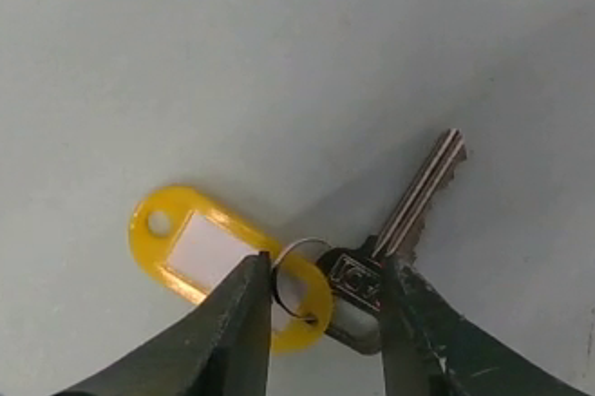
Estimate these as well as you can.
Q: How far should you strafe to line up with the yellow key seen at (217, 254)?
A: 0.9 inches to the left
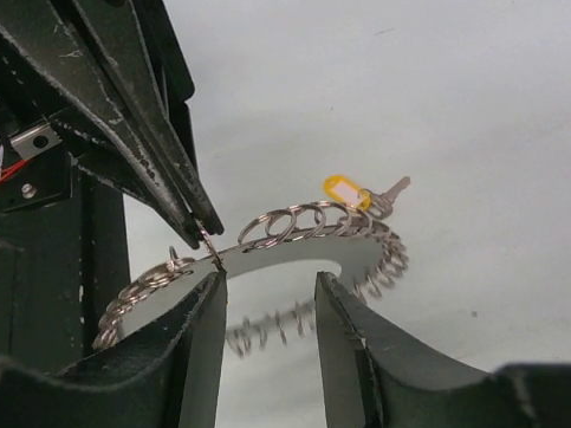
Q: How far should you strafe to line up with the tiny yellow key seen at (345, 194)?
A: 2.5 inches to the right
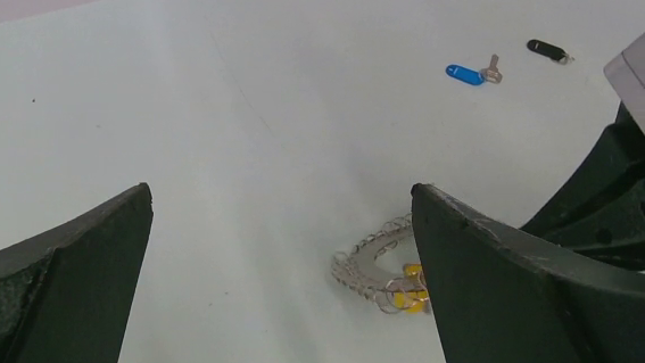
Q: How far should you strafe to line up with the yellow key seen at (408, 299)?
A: 4.5 inches to the right
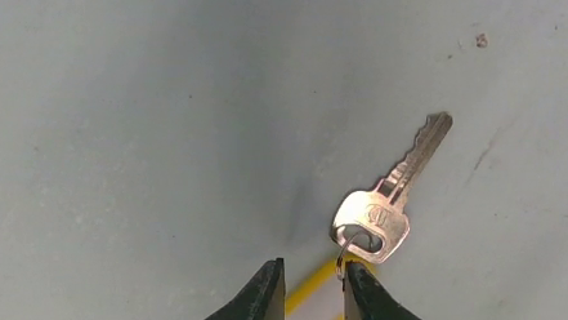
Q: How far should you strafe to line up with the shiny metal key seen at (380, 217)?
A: 0.9 inches to the right
